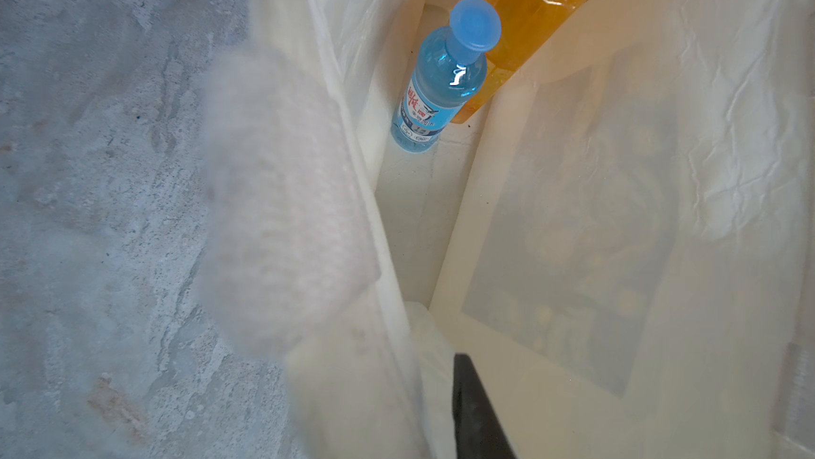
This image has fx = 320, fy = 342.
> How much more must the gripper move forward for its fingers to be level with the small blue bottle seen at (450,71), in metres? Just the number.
0.154
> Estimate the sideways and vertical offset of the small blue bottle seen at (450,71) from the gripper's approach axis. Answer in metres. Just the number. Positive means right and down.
(0.009, -0.057)
